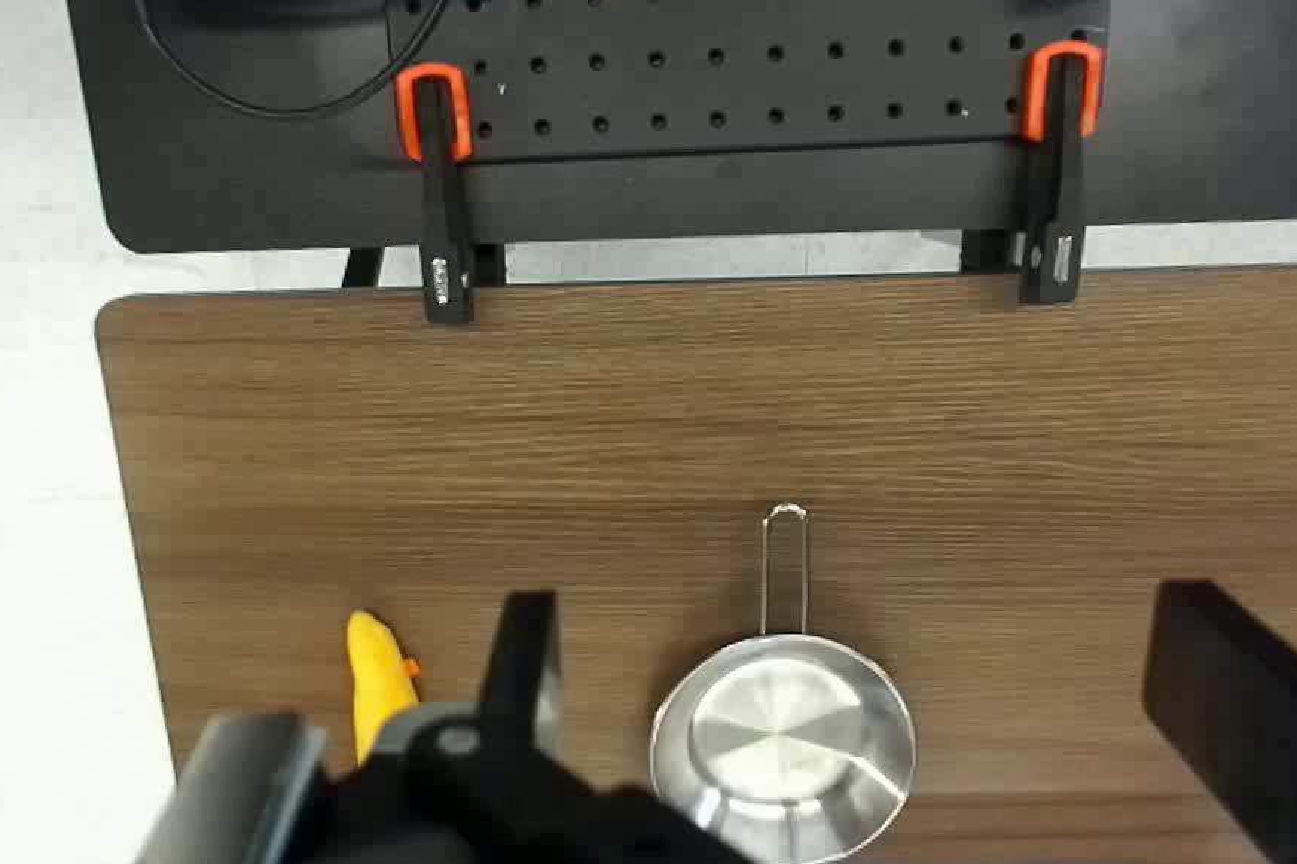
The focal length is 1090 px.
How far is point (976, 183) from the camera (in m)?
0.48
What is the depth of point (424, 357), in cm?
51.7
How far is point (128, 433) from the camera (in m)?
0.53
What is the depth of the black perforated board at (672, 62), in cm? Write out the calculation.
Real span ≈ 24.1 cm
Edges: (449, 62), (1024, 62)
Span in pixels = 1024 - 449 = 575 px
Distance from the camera = focal length · real span / span in pixels = 1090 · 24.1 / 575 = 45.7 cm
